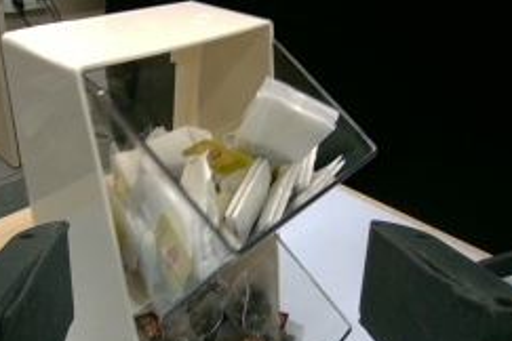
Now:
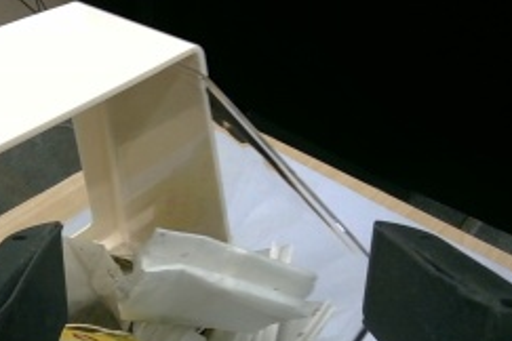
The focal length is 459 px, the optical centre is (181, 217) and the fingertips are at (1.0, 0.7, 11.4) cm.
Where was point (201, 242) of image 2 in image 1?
[285, 89]
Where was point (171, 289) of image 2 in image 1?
[268, 114]
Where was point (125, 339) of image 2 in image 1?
[232, 157]
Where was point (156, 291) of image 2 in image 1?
[261, 115]
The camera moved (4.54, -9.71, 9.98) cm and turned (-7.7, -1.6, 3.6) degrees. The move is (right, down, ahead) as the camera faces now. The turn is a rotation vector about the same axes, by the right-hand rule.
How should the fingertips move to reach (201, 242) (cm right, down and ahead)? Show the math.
In image 1: (285, 89)
Lens distortion: small
With the camera's turn undone = (285, 89) rotated by (7.7, 1.6, -3.6) degrees = (293, 11)
Shift in y = 11 − 242 = -231 px
Pixels from centre = 11 − 217 = -206 px
Depth = (focal length × move down − pixels from centre × move ahead) ÷ shift = (459 × (-9.71) − (-206) × 9.98) ÷ (-231) = (-4456.89 − (-2055.88)) ÷ (-231) = -2401.01 ÷ (-231) = 10.4 cm
Right of the camera = (x − centre x) × depth ÷ focal length = (201 − 181) × 10.4 ÷ 459 = 0.5 cm
Down from the camera = (y − centre y) × depth ÷ focal length = (242 − 217) × 10.4 ÷ 459 = 0.6 cm
Offset = (right, down, depth) − fingertips = (0.5, 0.6, 10.4) − (1.0, 0.7, 11.4) = (-0.5, -0.1, -1.0) cm
Between the fingers? yes
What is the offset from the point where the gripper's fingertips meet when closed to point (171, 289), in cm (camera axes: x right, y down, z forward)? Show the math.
In image 1: (268, 114)
Lens distortion: small
With the camera's turn undone = (268, 114) rotated by (7.7, 1.6, -3.6) degrees = (276, 40)
Shift in y = 40 − 289 = -249 px
Pixels from centre = 40 − 217 = -177 px
Depth = (focal length × move down − pixels from centre × move ahead) ÷ shift = (459 × (-9.71) − (-177) × 9.98) ÷ (-249) = (-4456.89 − (-1766.46)) ÷ (-249) = -2690.43 ÷ (-249) = 10.8 cm
Right of the camera = (x − centre x) × depth ÷ focal length = (171 − 181) × 10.8 ÷ 459 = -0.2 cm
Down from the camera = (y − centre y) × depth ÷ focal length = (289 − 217) × 10.8 ÷ 459 = 1.7 cm
Offset = (right, down, depth) − fingertips = (-0.2, 1.7, 10.8) − (1.0, 0.7, 11.4) = (-1.2, 1.0, -0.6) cm
Between the fingers? yes
